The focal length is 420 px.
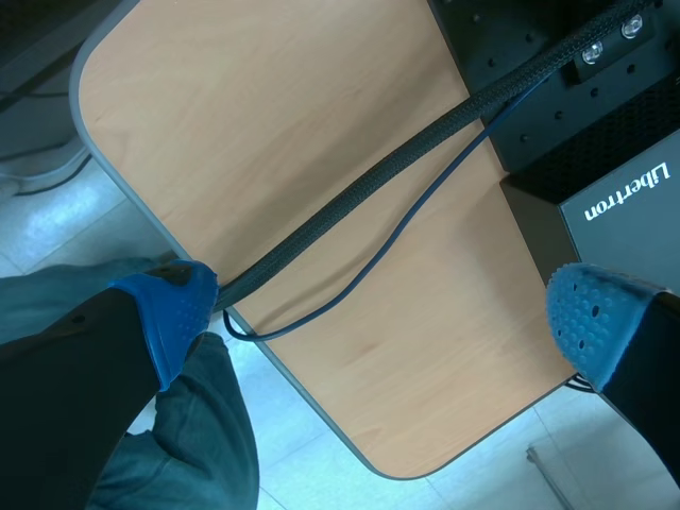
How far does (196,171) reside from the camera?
0.284 metres

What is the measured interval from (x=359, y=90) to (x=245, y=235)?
0.128 metres

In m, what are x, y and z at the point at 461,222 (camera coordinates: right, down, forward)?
(0.091, -0.031, 0.324)

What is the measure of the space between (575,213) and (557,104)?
93 millimetres

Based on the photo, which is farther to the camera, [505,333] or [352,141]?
[505,333]

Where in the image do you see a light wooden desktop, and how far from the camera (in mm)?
[299,139], 286 mm

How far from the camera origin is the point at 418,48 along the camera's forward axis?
0.904 feet

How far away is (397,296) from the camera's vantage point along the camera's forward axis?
13.38 inches

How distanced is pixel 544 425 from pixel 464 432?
1117mm

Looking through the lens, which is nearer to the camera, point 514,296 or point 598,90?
point 598,90

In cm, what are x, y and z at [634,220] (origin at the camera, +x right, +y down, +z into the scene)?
(18.4, -2.7, 26.1)

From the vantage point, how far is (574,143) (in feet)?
0.971

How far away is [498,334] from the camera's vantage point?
1.205ft

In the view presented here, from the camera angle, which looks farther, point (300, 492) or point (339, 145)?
point (300, 492)

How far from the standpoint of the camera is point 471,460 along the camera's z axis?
134.0cm

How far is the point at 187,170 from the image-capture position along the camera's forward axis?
283mm

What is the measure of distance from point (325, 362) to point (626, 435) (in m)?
1.514

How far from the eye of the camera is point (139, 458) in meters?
0.685

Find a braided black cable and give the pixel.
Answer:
(372, 186)
